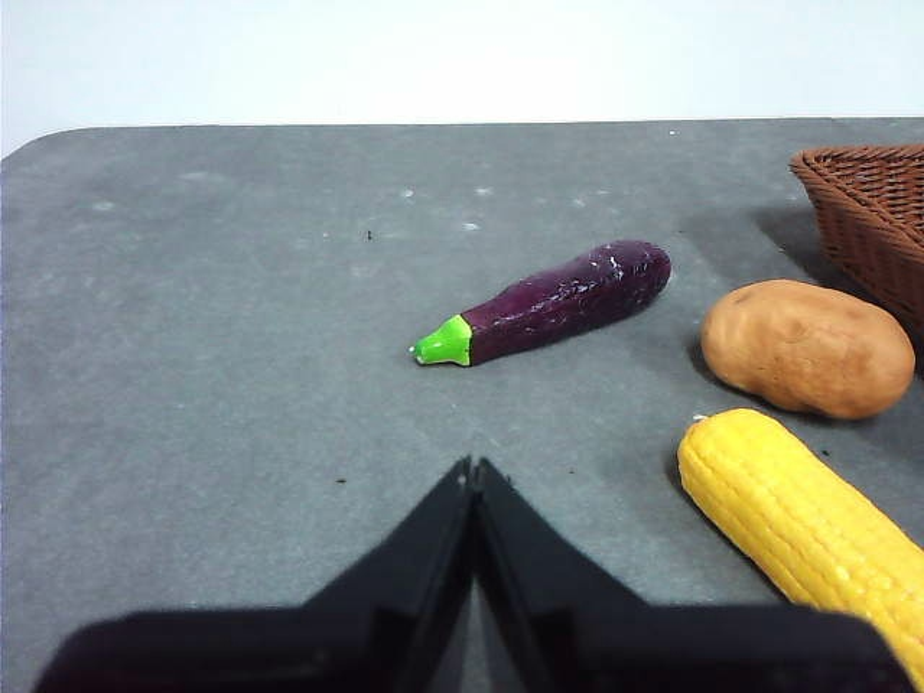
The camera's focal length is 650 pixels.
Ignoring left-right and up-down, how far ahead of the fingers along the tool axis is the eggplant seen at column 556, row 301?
Roughly 22.8 cm.
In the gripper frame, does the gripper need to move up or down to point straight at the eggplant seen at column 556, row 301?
Down.
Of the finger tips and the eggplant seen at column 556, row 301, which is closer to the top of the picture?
The eggplant seen at column 556, row 301.
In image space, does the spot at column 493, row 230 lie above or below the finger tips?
Above.
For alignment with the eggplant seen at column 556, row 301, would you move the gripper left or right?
Right.
